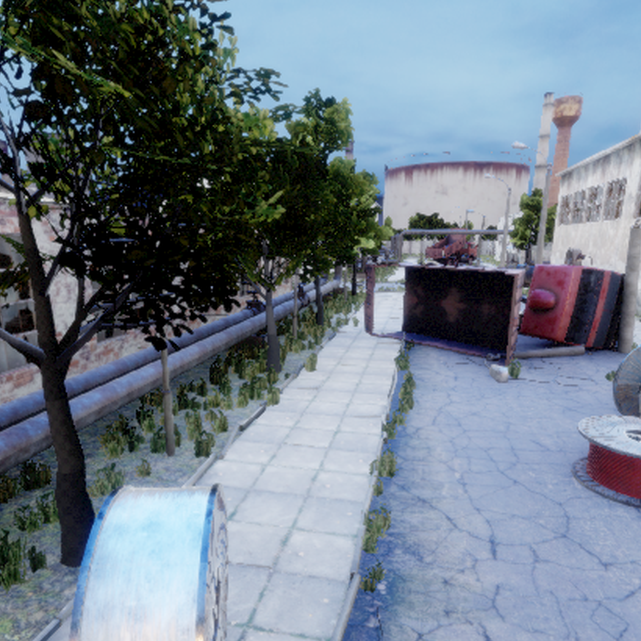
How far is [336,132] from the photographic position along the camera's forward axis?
831 inches

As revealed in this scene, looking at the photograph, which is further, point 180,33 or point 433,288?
point 433,288

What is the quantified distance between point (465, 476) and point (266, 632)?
5018mm

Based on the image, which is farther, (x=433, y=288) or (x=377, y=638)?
(x=433, y=288)

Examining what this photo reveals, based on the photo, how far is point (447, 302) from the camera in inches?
818

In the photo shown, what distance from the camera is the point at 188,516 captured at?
381 centimetres

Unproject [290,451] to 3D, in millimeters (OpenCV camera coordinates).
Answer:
(-636, 2691, 9927)

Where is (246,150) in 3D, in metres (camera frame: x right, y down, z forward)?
(-0.91, -2.01, 6.26)

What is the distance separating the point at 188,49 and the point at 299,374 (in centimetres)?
1194

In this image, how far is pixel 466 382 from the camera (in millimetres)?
15113

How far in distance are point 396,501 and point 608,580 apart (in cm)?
307

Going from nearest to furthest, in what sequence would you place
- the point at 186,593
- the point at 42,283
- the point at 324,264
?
the point at 186,593
the point at 42,283
the point at 324,264

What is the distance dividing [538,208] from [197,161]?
6587 cm

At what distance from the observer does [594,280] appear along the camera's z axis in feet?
62.6

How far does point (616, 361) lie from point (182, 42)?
1807 centimetres

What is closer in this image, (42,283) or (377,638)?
(377,638)

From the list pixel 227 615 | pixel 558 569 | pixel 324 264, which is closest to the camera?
pixel 227 615

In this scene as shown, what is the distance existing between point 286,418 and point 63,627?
7113 millimetres

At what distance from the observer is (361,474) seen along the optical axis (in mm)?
8947

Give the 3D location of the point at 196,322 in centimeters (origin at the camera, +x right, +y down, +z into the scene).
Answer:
(-528, 20, 2103)

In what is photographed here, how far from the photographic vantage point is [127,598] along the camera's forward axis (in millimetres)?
3278

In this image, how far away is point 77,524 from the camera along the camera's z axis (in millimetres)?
6124

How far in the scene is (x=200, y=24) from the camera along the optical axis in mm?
4757
